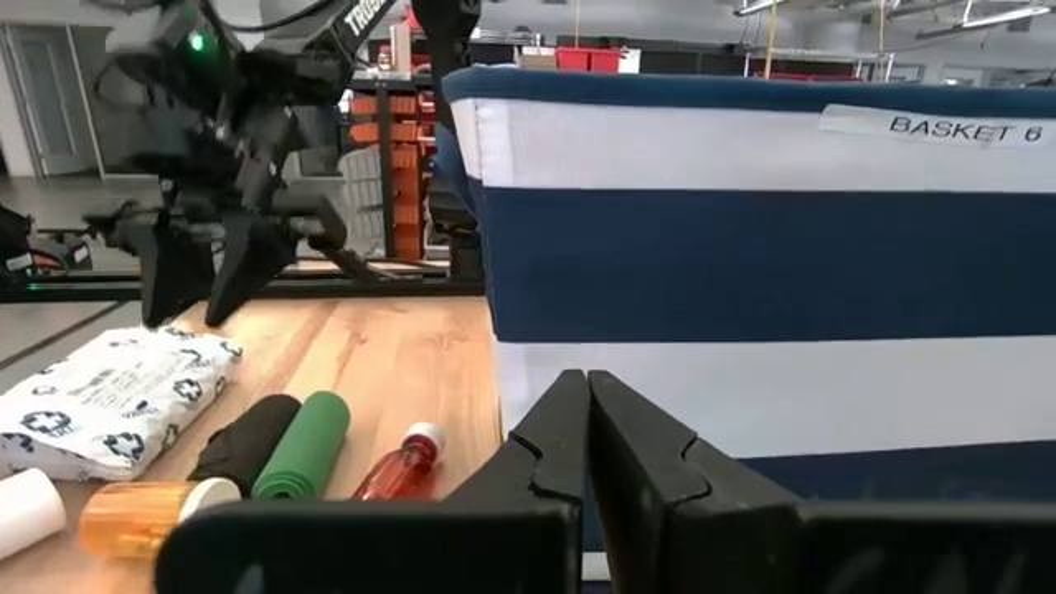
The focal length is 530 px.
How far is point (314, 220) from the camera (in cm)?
37.8
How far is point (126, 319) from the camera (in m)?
0.648
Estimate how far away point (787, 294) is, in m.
0.197
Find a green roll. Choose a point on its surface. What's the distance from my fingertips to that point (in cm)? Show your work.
Where the fingertips would meet: pixel (582, 389), depth ≈ 10.9 cm
Green roll: pixel (294, 477), depth ≈ 32.5 cm
Forward = object depth - fingertip depth = 32.5 - 10.9 = 21.6 cm
Right of the fingertips ≈ -15.5 cm
Down from the fingertips ≈ 9.1 cm
Straight-line distance = √(forward² + right² + down²) = √(21.6² + (-15.5)² + 9.1²) = 28.1 cm
